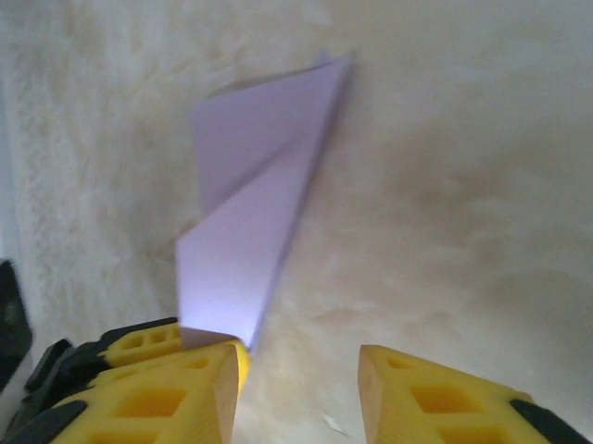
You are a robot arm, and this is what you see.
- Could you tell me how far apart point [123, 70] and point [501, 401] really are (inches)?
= 11.8
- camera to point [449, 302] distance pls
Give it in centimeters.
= 11.5
